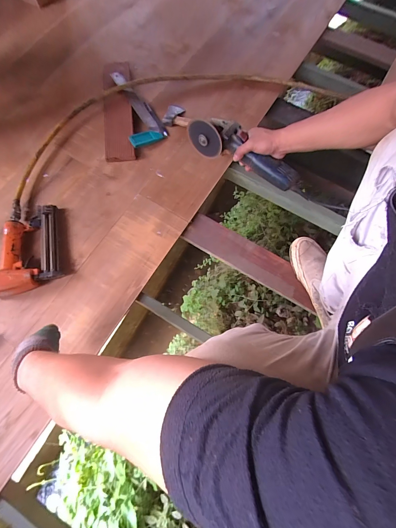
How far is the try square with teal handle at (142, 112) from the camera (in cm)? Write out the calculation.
Opposite edges: (117, 72), (139, 147)
True size ~ 25.8 cm
Size in pixels = sqrt((139 - 117)**2 + (147 - 72)**2) = 78 px
Focal length ~ 260 px
Distance from the camera = focal length * true size / size in pixels = 260 * 25.8 / 78 = 86.0 cm
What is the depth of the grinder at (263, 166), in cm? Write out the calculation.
Opposite edges: (187, 126), (298, 175)
True size ~ 29.7 cm
Size in pixels = sqrt((298 - 187)**2 + (175 - 126)**2) = 121 px
Distance from the camera = focal length * true size / size in pixels = 260 * 29.7 / 121 = 63.8 cm
